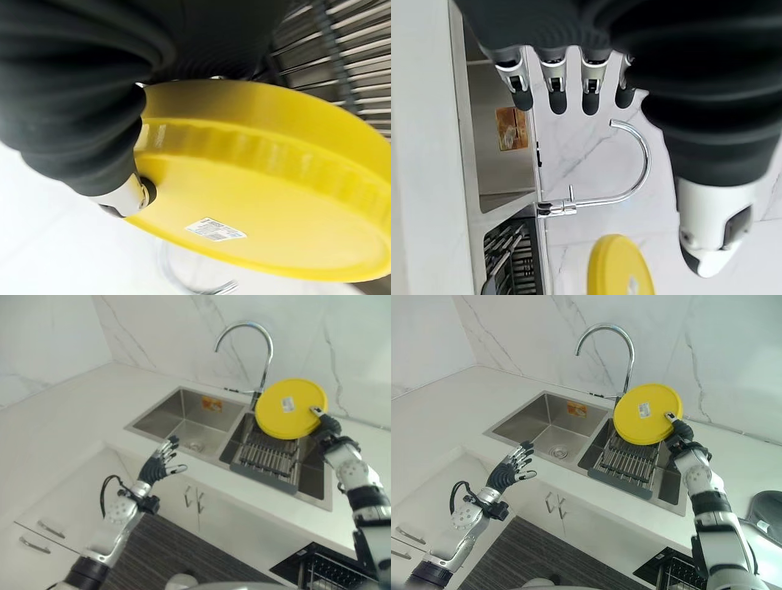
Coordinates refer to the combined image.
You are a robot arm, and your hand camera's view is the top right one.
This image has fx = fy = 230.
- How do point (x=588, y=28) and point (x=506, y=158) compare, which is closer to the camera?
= point (x=588, y=28)
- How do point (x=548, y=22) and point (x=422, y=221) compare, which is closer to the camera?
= point (x=548, y=22)
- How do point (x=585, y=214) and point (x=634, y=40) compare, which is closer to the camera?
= point (x=634, y=40)
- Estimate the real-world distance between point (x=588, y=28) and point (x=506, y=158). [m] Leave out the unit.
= 0.581
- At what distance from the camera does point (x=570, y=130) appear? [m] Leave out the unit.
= 0.742
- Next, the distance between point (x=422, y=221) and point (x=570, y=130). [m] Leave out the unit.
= 0.590
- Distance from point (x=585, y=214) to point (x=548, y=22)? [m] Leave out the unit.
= 0.683
